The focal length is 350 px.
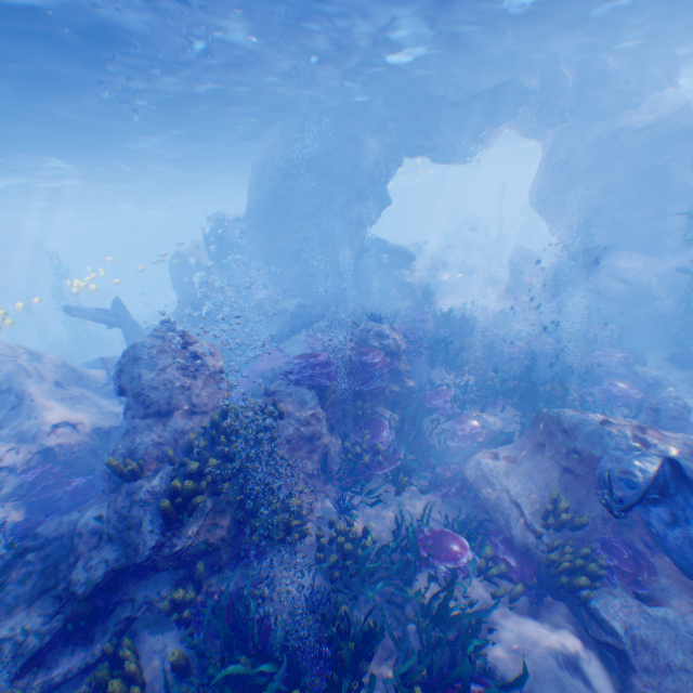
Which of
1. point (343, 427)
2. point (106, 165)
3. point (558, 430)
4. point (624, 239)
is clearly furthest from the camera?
point (106, 165)

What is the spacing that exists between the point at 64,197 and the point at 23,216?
14.2 meters

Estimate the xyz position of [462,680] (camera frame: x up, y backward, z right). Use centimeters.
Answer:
(-435, -451, 152)

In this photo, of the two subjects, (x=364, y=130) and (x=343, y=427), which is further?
(x=364, y=130)

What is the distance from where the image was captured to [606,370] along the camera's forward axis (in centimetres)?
1320

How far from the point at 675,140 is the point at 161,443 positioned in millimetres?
23840

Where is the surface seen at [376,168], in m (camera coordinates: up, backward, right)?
(9.93, -19.31, 1.66)

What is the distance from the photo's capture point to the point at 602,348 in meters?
14.4

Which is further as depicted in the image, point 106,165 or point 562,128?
point 106,165

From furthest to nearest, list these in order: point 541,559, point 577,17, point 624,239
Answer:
point 624,239 > point 577,17 > point 541,559

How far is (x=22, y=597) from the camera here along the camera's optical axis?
210 inches

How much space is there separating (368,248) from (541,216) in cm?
1218

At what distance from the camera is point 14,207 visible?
36.3m

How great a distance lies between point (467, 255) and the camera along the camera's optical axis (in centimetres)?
4031

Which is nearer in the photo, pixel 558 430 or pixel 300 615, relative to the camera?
pixel 300 615

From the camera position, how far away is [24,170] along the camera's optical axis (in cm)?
2359

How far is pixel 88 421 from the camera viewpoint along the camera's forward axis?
1019 cm

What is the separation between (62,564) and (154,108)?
61.6 feet

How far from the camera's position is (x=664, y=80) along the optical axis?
18.2 metres

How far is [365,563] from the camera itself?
263 inches

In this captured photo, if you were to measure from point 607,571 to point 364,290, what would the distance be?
18.9 m

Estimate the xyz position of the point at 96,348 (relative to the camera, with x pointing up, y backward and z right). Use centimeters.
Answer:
(-15, -3156, -2273)

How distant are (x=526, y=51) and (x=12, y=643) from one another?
945 inches
